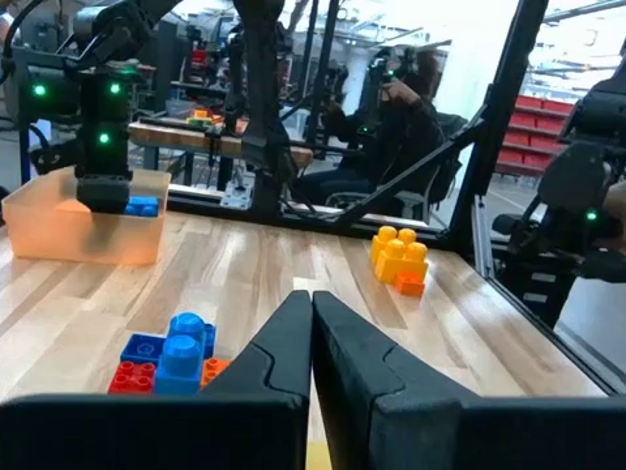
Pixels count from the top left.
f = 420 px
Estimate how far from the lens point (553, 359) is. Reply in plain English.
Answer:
From where the picture was taken, point (553, 359) is about 49.7 centimetres away.
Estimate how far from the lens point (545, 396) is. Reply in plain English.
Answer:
From where the picture was taken, point (545, 396) is about 42.7 centimetres away.
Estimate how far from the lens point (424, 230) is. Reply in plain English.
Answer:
From where the picture was taken, point (424, 230) is about 82.4 centimetres away.
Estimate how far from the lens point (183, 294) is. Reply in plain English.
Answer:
From where the picture was taken, point (183, 294) is about 47.6 centimetres away.
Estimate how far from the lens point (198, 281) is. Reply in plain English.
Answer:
From where the picture was taken, point (198, 281) is about 51.0 centimetres away.
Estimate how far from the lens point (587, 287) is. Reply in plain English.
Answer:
From where the picture was taken, point (587, 287) is about 337.7 centimetres away.
